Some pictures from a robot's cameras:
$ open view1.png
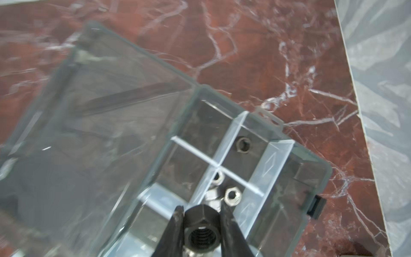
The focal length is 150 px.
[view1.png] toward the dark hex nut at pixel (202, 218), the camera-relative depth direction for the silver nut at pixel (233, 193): closer
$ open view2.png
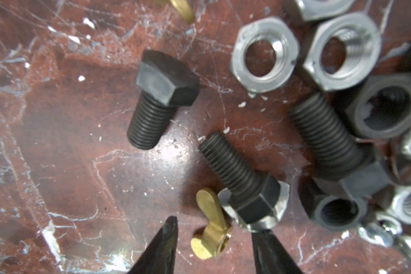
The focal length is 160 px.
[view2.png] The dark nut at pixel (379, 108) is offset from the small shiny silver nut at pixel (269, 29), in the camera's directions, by 54 mm to the right, 25 mm down and 13 mm forward.
